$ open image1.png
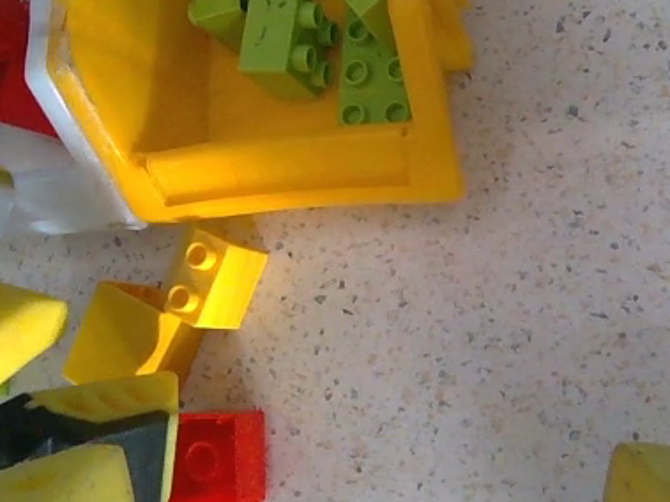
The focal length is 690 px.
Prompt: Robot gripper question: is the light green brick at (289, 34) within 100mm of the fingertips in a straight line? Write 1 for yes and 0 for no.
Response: 0

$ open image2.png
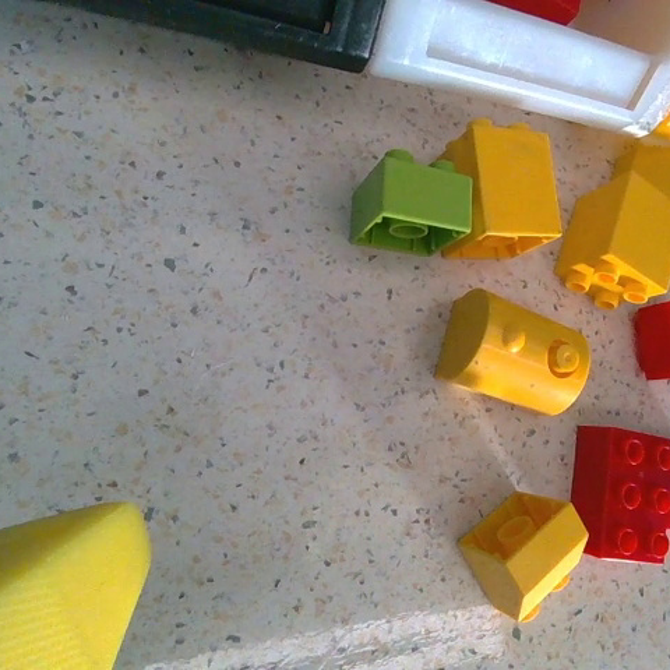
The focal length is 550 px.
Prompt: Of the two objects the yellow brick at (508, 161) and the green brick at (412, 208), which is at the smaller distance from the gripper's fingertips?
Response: The green brick

